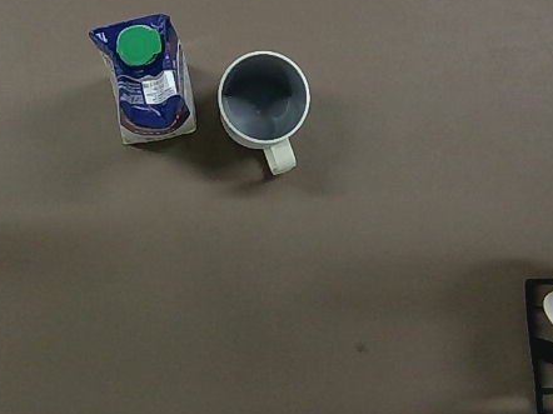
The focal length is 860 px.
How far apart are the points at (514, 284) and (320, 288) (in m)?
0.191
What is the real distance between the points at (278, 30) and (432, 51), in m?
0.156
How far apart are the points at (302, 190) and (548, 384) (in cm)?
29.8
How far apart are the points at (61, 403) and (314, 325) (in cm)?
25.7
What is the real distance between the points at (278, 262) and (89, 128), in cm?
23.0
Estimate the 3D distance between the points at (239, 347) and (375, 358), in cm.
13.3
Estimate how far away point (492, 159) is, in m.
0.850
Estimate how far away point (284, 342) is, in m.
0.836
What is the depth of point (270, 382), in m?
0.832
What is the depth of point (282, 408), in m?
0.830
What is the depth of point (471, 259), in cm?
84.4
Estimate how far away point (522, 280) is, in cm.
84.1
